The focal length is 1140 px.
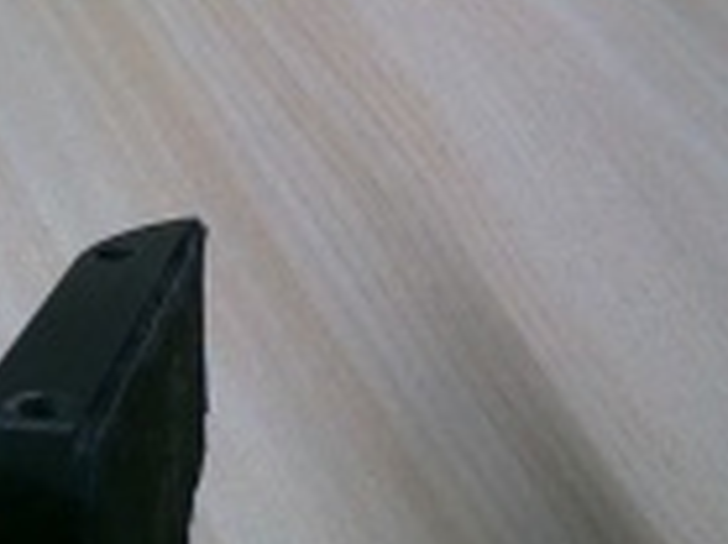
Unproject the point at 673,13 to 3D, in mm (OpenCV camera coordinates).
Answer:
(46, -39, 169)

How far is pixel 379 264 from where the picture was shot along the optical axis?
0.535ft

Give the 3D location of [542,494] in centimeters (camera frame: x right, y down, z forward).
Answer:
(2.3, 2.9, 14.9)

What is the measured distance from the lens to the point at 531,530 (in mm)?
148

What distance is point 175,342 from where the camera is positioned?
0.09 meters

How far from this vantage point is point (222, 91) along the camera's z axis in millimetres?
176

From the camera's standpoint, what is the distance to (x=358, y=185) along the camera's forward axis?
167mm

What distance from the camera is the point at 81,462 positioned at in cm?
7.0

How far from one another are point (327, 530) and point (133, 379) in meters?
0.08

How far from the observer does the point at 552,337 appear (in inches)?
6.14

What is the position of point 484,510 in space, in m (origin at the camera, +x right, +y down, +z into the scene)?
(0.016, 0.031, 0.150)

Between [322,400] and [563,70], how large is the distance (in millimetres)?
60

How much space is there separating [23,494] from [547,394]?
94 millimetres

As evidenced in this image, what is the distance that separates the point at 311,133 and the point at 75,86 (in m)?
0.04

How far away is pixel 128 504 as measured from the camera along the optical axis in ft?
0.26

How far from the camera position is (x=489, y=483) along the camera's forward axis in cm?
15.1
